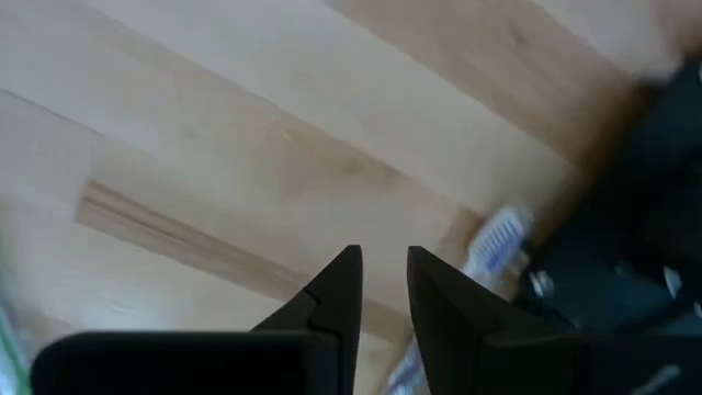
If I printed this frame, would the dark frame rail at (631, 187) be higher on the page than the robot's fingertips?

yes

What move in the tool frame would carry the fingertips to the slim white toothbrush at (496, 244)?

right: 62 mm / down: 27 mm / forward: 62 mm

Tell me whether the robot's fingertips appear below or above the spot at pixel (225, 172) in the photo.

below

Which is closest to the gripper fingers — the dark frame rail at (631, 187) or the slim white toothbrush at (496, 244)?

the slim white toothbrush

